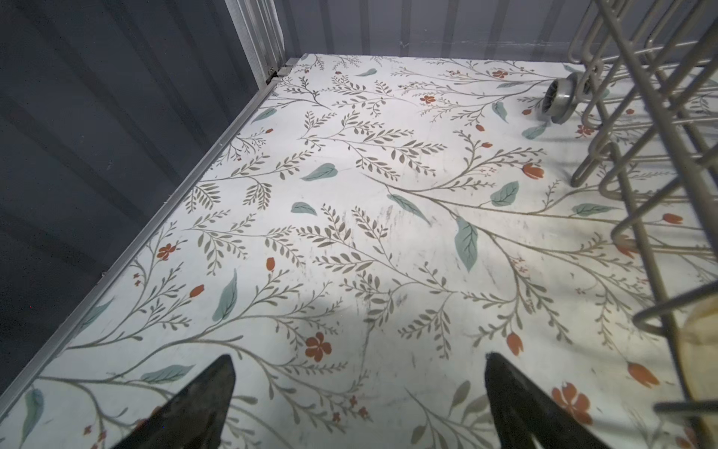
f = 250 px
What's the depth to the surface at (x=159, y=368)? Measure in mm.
roughly 145 mm
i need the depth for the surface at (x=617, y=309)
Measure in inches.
roughly 5.5 in
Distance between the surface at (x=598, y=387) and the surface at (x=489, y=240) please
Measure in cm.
roughly 8.5 cm
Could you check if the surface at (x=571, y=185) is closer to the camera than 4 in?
no
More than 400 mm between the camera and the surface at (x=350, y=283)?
no
